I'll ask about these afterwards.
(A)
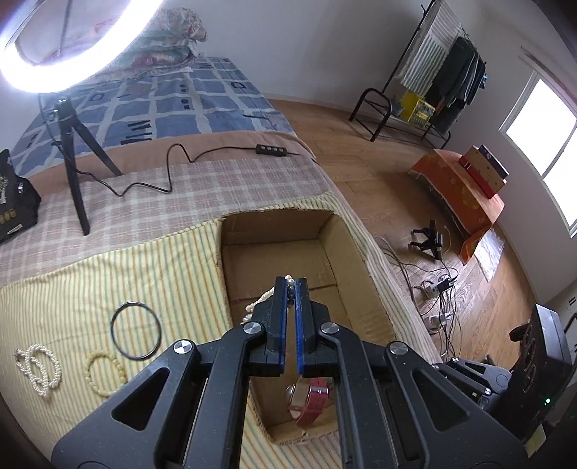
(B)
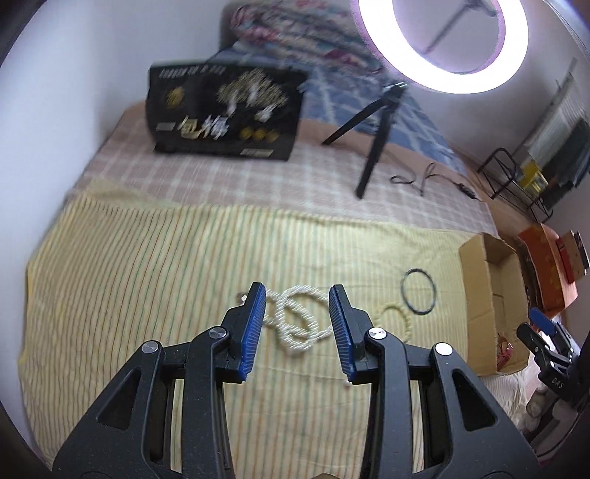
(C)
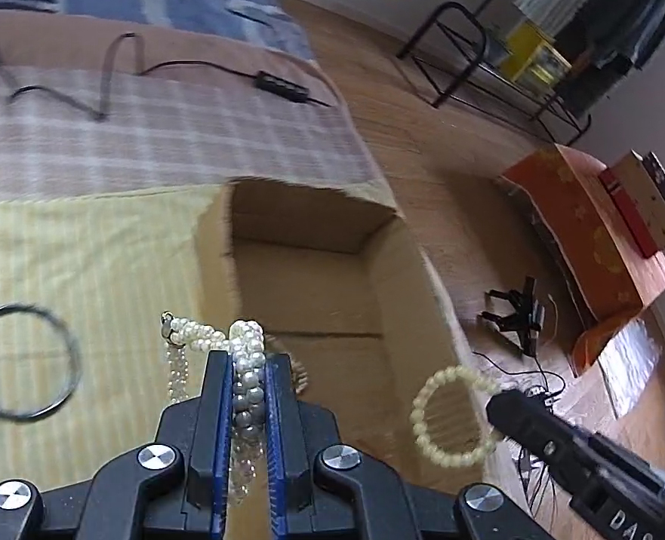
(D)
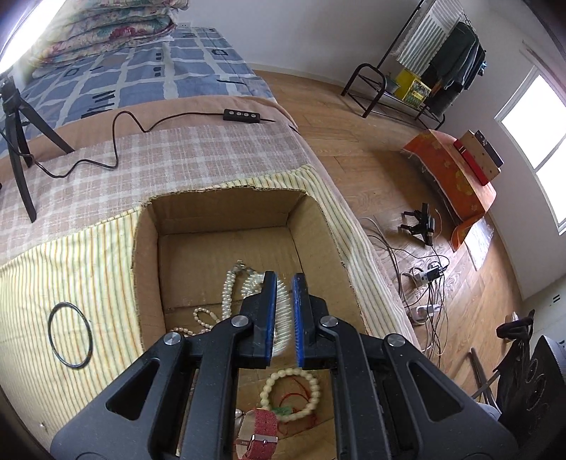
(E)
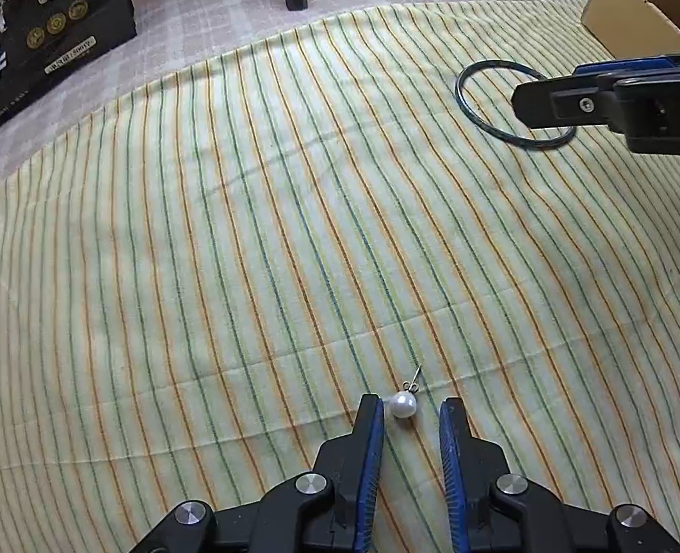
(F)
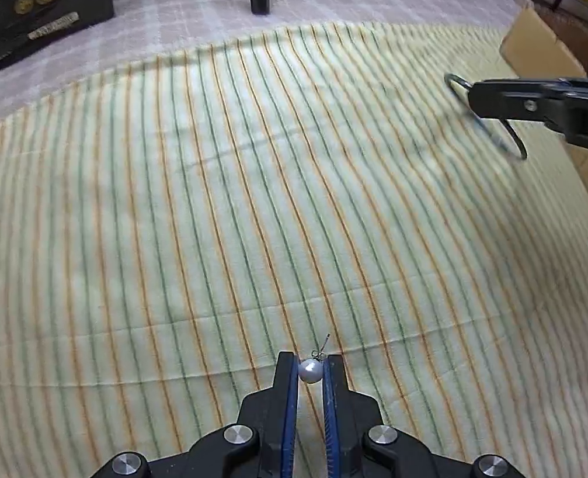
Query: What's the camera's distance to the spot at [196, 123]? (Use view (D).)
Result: approximately 32.3 centimeters
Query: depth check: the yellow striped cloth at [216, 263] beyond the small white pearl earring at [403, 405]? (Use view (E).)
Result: yes
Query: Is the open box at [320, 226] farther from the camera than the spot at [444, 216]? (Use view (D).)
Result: no
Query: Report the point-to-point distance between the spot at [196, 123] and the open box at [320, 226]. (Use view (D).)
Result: approximately 27.4 centimeters
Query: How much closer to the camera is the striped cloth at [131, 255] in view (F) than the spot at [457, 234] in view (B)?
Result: 23.6 centimeters
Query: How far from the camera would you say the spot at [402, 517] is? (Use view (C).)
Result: approximately 6.8 centimeters
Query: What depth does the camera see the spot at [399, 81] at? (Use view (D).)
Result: approximately 141.0 centimeters
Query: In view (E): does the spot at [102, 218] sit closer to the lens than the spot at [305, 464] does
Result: no
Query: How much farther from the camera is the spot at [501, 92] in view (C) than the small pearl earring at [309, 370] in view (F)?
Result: 236.4 centimeters
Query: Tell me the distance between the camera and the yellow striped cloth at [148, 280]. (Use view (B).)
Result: approximately 20.7 centimeters
